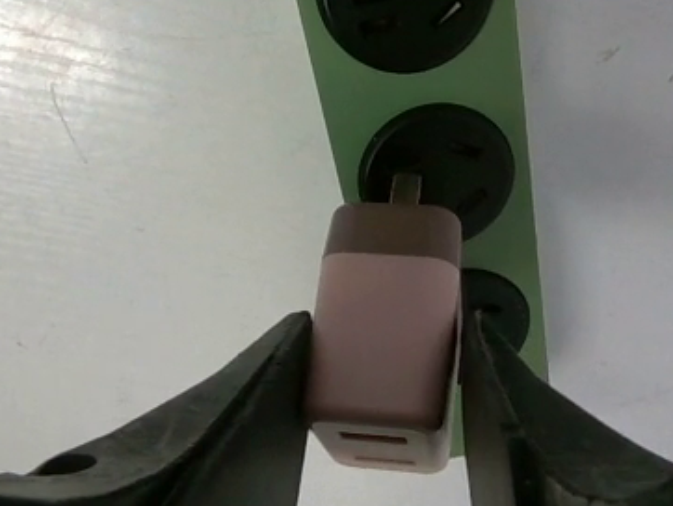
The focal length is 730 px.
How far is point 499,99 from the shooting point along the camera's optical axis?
0.160 meters

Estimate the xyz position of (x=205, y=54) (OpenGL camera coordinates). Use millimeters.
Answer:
(-32, 48, -182)

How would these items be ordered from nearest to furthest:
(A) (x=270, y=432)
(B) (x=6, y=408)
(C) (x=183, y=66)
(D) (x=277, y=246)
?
(A) (x=270, y=432) → (C) (x=183, y=66) → (D) (x=277, y=246) → (B) (x=6, y=408)

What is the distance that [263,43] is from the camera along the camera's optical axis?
18.0 cm

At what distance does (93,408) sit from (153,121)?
0.326 ft

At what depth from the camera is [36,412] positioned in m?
0.237

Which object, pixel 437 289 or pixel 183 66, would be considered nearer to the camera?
pixel 437 289

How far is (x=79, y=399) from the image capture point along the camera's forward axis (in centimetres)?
23.5

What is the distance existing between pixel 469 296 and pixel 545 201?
0.142ft

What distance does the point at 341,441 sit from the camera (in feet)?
0.461

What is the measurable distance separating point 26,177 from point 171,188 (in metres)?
0.036

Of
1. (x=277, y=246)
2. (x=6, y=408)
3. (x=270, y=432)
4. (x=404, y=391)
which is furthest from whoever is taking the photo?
(x=6, y=408)

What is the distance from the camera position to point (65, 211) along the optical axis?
0.202 metres

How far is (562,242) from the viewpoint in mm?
213

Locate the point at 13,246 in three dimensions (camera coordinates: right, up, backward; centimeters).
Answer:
(-8.7, 0.2, -20.7)

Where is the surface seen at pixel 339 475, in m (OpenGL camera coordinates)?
(0.001, -0.078, -0.258)

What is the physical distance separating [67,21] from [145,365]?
0.103 meters

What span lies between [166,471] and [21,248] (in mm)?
152

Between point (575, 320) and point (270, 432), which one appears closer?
point (270, 432)

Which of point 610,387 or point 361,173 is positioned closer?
point 361,173

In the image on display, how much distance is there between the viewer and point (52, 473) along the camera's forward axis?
7.4 centimetres

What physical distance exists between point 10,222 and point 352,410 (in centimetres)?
12.1

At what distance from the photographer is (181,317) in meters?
0.221
